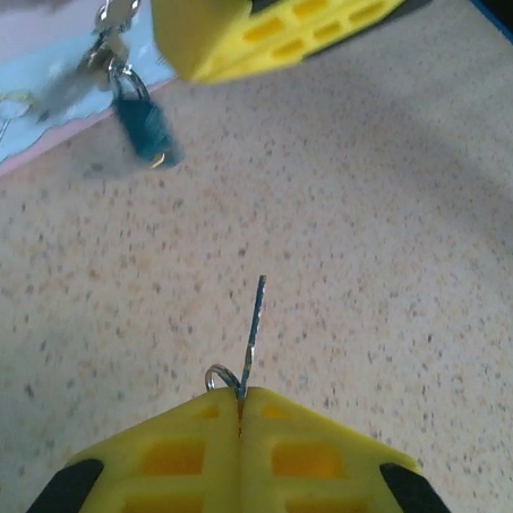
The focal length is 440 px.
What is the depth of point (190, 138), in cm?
22.6
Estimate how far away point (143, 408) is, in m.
0.15
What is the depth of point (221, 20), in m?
0.09
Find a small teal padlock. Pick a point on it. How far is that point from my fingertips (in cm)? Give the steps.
Where the fingertips would meet: pixel (240, 415), depth ≈ 9.3 cm
Small teal padlock: pixel (139, 114), depth ≈ 16.0 cm
Forward = object depth − fingertip depth = 16.0 − 9.3 = 6.7 cm
Right of the fingertips ≈ -3.6 cm
Down from the fingertips ≈ -8.4 cm
Total distance = √(forward² + right² + down²) = √(6.7² + (-3.6)² + (-8.4)²) = 11.3 cm
